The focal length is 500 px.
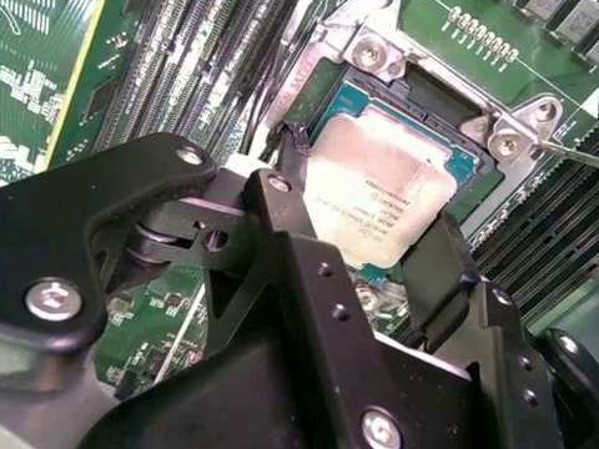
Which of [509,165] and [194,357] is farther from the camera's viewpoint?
[194,357]

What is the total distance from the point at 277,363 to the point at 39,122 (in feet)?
0.390

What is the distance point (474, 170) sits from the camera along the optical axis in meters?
0.144

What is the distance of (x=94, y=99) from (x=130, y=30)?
19mm

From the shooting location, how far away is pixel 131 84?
0.456ft

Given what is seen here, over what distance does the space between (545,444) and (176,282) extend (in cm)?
13.7

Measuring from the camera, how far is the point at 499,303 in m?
0.116

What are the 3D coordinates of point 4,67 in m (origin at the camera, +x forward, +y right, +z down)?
(0.143, -0.083, -0.044)

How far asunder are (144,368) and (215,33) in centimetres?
14.4

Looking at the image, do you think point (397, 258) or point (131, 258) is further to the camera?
point (397, 258)

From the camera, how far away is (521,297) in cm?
17.1

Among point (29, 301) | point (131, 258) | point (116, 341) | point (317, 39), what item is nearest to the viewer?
point (29, 301)

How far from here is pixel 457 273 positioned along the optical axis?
12.7 centimetres

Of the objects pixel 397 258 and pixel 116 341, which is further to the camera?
pixel 116 341

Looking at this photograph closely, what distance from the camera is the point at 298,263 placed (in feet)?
0.285

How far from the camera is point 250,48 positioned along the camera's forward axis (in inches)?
5.21

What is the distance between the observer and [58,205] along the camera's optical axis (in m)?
0.080

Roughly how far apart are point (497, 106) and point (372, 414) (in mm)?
100

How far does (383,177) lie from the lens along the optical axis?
141mm

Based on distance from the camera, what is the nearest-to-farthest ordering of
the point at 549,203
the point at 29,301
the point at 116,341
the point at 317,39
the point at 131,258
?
the point at 29,301 < the point at 131,258 < the point at 317,39 < the point at 549,203 < the point at 116,341

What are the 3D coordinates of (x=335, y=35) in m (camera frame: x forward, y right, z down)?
(0.129, 0.009, -0.049)

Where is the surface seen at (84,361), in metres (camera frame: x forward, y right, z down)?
(0.066, -0.028, 0.018)

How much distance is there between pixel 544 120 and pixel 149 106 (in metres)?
0.113
